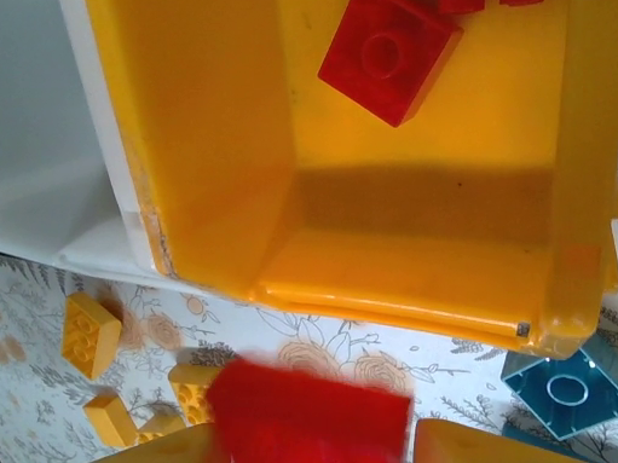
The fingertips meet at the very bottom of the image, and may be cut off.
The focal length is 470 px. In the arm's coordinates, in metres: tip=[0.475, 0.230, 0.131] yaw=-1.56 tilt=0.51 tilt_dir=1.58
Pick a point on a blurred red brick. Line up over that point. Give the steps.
Blurred red brick: pixel (312, 450)
Spot straight below the gripper: (321, 441)
Gap right in the image ≈ -0.001 m
Gap up in the image ≈ -0.002 m
Image right, in the arm's axes = (cos(yaw), sin(yaw)) = (cos(-1.56), sin(-1.56)) = (0.011, -1.000)
Image up, in the arm's axes = (-sin(yaw), cos(yaw)) = (1.000, 0.011)
Move = gap right × image right + gap up × image up = -0.001 × (0.011, -1.000) + (-0.002) × (1.000, 0.011) = (-0.002, 0.001) m
Target = tip + move = (0.475, 0.230) + (-0.002, 0.001) = (0.473, 0.231) m
Length of the move = √((-0.002)² + 0.001²) = 0.002 m
Lined up before the move (within 0.02 m)? 0.002 < 0.02, so yes
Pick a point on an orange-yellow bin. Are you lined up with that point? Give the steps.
Orange-yellow bin: pixel (434, 249)
Spot straight below the gripper: (321, 441)
Gap right in the image ≈ -0.006 m (measured parallel to the ground, though from here the point appears right of the landing spot)
Gap up in the image ≈ 0.000 m
Image right, in the arm's axes = (cos(yaw), sin(yaw)) = (cos(-1.56), sin(-1.56)) = (0.011, -1.000)
Image up, in the arm's axes = (-sin(yaw), cos(yaw)) = (1.000, 0.011)
Move = gap right × image right + gap up × image up = -0.006 × (0.011, -1.000) + 0.000 × (1.000, 0.011) = (0.000, 0.006) m
Target = tip + move = (0.475, 0.230) + (0.000, 0.006) = (0.475, 0.236) m
Length of the move = √(0.000² + 0.006²) = 0.006 m
Lined up (within 0.02 m)? 0.006 < 0.02, so yes
